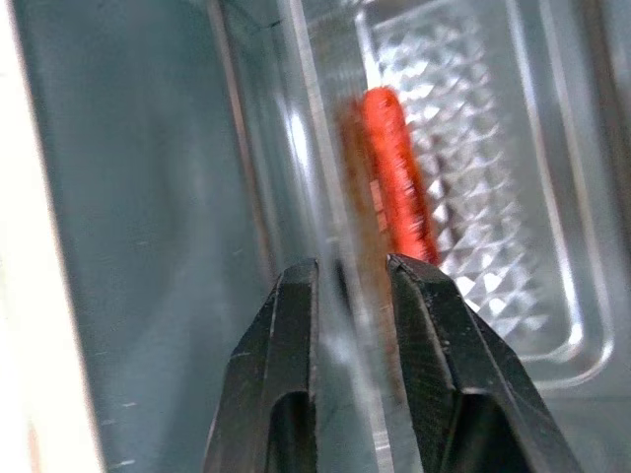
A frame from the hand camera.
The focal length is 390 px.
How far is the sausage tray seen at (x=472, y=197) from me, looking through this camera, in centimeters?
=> 25.8
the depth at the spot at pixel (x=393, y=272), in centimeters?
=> 8.9
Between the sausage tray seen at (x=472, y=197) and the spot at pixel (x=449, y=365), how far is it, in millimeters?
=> 220
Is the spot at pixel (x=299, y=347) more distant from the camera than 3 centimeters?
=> yes
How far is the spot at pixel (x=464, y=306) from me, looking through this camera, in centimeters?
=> 7.1
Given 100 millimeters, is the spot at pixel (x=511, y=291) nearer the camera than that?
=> no
